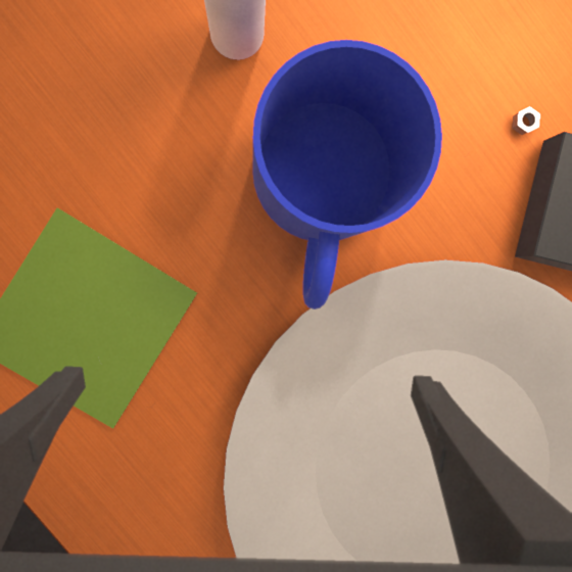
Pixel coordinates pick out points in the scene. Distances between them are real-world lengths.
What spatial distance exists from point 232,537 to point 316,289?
0.151 m

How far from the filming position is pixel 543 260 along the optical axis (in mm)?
291

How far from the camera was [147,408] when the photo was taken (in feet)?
0.956

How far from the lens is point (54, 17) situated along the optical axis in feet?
0.921

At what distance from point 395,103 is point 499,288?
0.119 meters

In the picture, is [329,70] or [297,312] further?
[297,312]

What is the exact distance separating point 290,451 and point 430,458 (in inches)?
3.33

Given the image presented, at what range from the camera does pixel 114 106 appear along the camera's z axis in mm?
284

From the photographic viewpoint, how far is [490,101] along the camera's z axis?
29.9 cm

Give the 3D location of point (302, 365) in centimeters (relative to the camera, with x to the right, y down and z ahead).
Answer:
(0.9, 4.4, 28.2)

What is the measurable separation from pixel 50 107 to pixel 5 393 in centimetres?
16.4

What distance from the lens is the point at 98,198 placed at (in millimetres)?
286

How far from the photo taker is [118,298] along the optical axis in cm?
28.6

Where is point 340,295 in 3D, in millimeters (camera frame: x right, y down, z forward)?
(30, 5, 277)

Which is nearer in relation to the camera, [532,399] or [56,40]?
[56,40]

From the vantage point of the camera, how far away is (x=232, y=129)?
0.289 m

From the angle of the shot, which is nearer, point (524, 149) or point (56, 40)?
point (56, 40)
